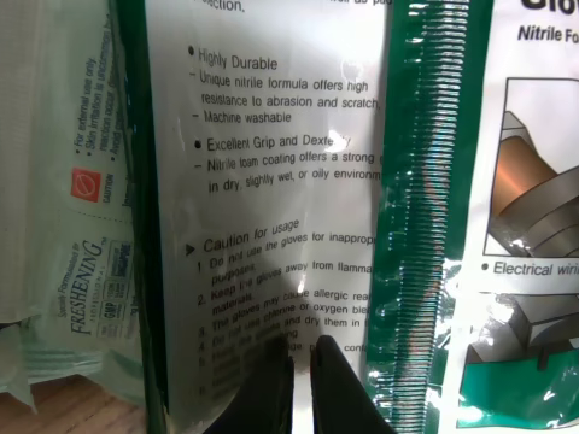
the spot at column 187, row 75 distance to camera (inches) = 3.0
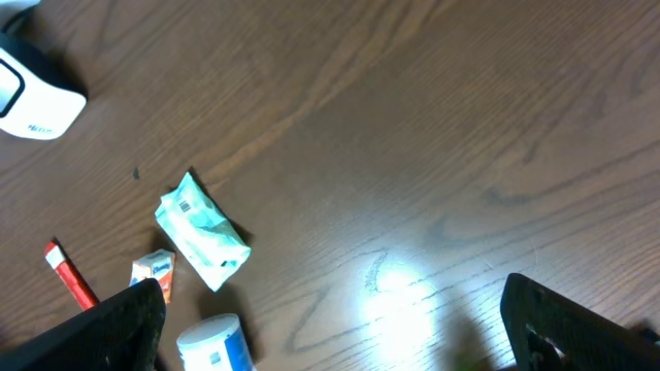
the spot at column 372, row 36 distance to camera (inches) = 14.1
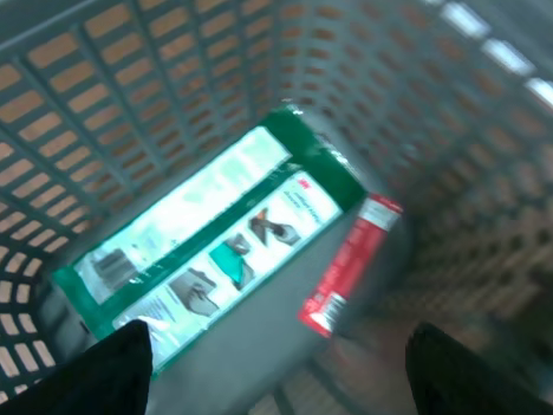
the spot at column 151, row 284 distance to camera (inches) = 14.6
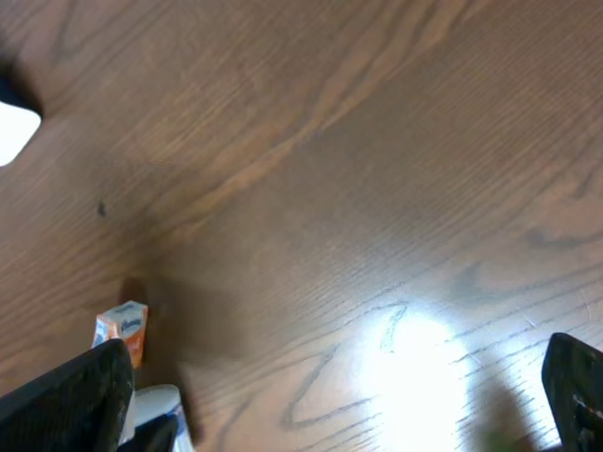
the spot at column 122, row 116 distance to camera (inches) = 17.5
